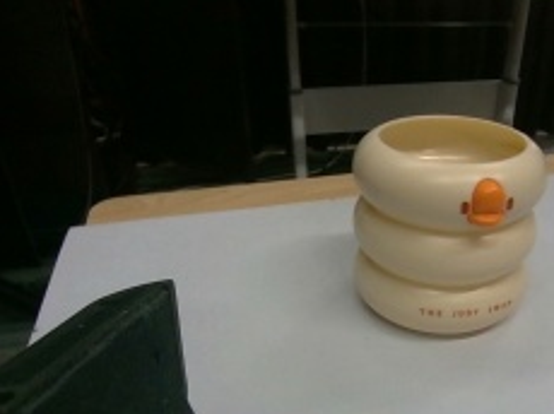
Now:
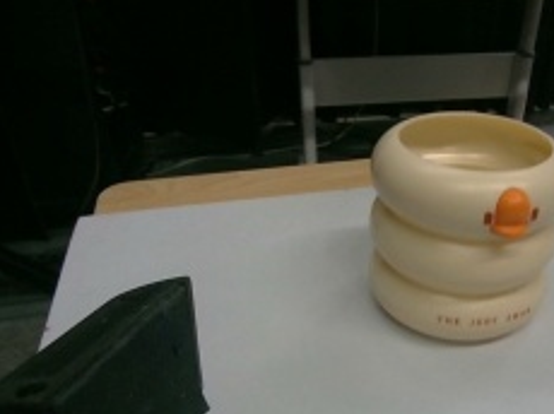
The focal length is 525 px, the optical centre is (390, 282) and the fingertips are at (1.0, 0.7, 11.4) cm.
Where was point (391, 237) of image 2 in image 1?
[373, 233]
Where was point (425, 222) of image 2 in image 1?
[405, 215]
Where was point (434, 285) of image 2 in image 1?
[416, 278]
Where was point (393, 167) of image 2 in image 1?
[373, 163]
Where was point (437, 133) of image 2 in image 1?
[416, 134]
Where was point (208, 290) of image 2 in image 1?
[195, 297]
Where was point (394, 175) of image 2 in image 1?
[373, 170]
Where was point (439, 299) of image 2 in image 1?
[421, 292]
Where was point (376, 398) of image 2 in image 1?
[361, 390]
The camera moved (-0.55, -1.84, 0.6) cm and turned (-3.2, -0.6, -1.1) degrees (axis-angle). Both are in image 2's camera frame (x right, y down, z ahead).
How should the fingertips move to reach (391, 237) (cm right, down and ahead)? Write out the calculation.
In image 1: (373, 233)
Lens distortion: small
Without the rotation = (373, 233) rotated by (3.2, 0.6, 1.1) degrees = (380, 203)
Parallax in y = 203 − 237 = -34 px
Pixels from centre = 203 − 282 = -79 px
Depth = (focal length × move down − pixels from centre × move ahead) / parallax = (525 × (-1.84) − (-79) × 0.6) / (-34) = (-966 − (-47.4)) / (-34) = -918.6 / (-34) = 27.0 cm
Right of the camera = (x − centre x) × depth / focal length = (391 − 390) × 27.0 / 525 = 0.1 cm
Down from the camera = (y − centre y) × depth / focal length = (237 − 282) × 27.0 / 525 = -2.3 cm
From the fingertips = (right, down, depth) − fingertips = (0.1, -2.3, 27.0) − (1.0, 0.7, 11.4) = (-0.9, -3.0, 15.6) cm
Is that point where the fingertips would close? no
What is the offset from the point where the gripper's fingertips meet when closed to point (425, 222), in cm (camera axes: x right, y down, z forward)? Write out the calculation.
In image 1: (405, 215)
Lens distortion: small
Without the rotation = (405, 215) rotated by (3.2, 0.6, 1.1) degrees = (412, 185)
Parallax in y = 185 − 222 = -37 px
Pixels from centre = 185 − 282 = -97 px
Depth = (focal length × move down − pixels from centre × move ahead) / parallax = (525 × (-1.84) − (-97) × 0.6) / (-37) = (-966 − (-58.2)) / (-37) = -907.8 / (-37) = 24.5 cm
Right of the camera = (x − centre x) × depth / focal length = (425 − 390) × 24.5 / 525 = 1.6 cm
Down from the camera = (y − centre y) × depth / focal length = (222 − 282) × 24.5 / 525 = -2.8 cm
From the fingertips = (right, down, depth) − fingertips = (1.6, -2.8, 24.5) − (1.0, 0.7, 11.4) = (0.6, -3.5, 13.1) cm
Is that point where the fingertips would close? no
